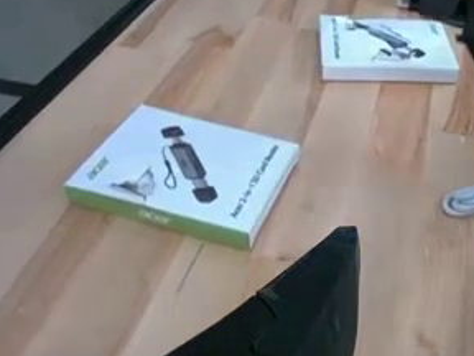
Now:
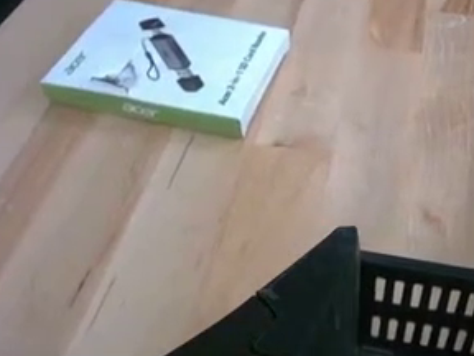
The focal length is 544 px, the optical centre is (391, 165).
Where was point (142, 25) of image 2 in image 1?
[163, 133]
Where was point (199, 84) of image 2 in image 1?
[213, 196]
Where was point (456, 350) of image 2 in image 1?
out of view
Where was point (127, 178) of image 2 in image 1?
[136, 286]
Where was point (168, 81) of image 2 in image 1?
[184, 190]
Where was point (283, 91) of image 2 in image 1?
[291, 204]
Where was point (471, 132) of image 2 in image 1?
[466, 255]
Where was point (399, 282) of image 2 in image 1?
out of view
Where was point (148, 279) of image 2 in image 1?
out of view
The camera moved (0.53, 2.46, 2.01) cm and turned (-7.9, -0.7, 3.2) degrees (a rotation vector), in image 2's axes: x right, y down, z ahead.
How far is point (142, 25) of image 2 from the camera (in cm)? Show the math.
In image 1: (163, 133)
Lens distortion: small
Without the rotation = (163, 133) rotated by (7.9, 0.7, -3.2) degrees = (164, 70)
Shift in y = 70 − 25 = 45 px
Pixels from centre = 70 − 165 = -95 px
Depth = (focal length × move down − pixels from centre × move ahead) / shift = (544 × 2.46 − (-95) × 2.01) / 45 = (1338.24 − (-190.95)) / 45 = 1529.19 / 45 = 34.0 cm
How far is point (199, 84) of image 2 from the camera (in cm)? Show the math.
In image 1: (213, 196)
Lens distortion: small
Without the rotation = (213, 196) rotated by (7.9, 0.7, -3.2) degrees = (220, 131)
Shift in y = 131 − 84 = 47 px
Pixels from centre = 131 − 165 = -34 px
Depth = (focal length × move down − pixels from centre × move ahead) / shift = (544 × 2.46 − (-34) × 2.01) / 47 = (1338.24 − (-68.34)) / 47 = 1406.58 / 47 = 29.9 cm
